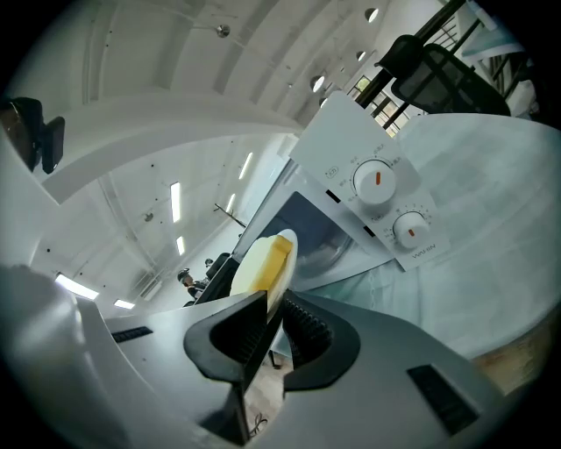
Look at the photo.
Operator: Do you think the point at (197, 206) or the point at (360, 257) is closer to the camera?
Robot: The point at (360, 257) is closer.
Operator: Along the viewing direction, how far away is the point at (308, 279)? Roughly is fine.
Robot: Maybe 0.34 meters.
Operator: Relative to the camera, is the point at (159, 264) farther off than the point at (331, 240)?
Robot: yes
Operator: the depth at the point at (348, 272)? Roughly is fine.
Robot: Depth: 0.26 meters.
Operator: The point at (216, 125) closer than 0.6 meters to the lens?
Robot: no
